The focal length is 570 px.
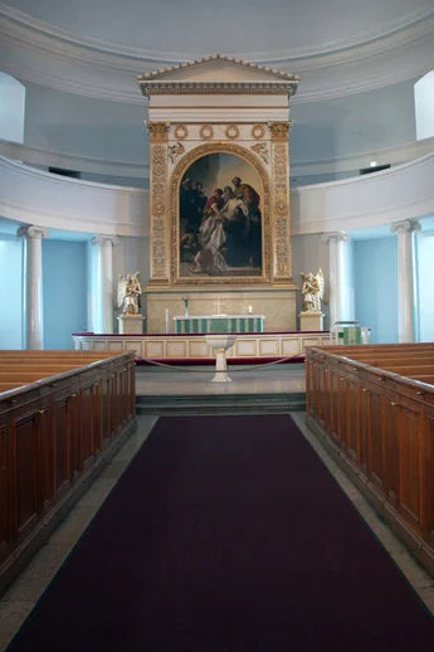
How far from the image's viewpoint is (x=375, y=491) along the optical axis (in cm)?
374

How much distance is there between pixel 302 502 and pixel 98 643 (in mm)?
1934

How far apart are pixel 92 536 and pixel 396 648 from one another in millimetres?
1856

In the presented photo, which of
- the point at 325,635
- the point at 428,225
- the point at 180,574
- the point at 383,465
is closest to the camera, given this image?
the point at 325,635

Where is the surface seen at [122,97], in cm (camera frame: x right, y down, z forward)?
(-298, -722, 1827)

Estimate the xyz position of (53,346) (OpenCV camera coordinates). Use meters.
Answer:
(-5.31, 0.68, 18.70)

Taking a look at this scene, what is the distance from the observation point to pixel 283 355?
12.7 m

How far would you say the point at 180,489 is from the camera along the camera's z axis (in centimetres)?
416

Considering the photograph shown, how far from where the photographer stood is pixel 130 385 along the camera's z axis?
677 cm

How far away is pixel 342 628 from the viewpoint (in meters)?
2.26

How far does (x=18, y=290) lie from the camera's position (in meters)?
18.0

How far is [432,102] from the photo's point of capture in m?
17.1

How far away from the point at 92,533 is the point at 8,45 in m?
16.3

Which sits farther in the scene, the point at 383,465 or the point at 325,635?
the point at 383,465

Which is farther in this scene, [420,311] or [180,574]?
[420,311]

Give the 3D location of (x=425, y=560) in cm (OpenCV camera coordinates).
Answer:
(102, 115, 278)

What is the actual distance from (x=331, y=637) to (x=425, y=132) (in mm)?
17459

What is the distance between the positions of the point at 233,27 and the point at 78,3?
443cm

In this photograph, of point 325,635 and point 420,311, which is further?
point 420,311

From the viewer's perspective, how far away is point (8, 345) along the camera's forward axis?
58.9 feet

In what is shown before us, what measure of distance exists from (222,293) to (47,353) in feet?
28.8

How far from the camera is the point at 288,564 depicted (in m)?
2.88

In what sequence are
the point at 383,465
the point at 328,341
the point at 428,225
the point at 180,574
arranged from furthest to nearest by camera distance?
the point at 428,225 → the point at 328,341 → the point at 383,465 → the point at 180,574
